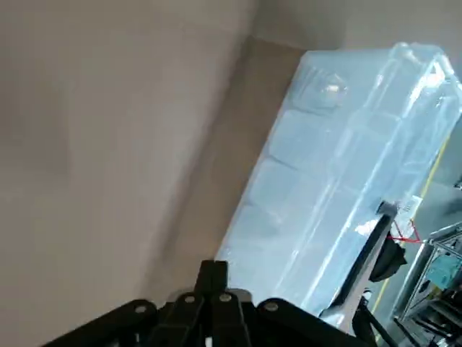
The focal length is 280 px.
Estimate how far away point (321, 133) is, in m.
0.242
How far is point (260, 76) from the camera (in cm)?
26.6
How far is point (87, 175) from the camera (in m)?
0.221
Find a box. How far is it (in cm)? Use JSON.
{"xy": [346, 196], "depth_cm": 22.4}
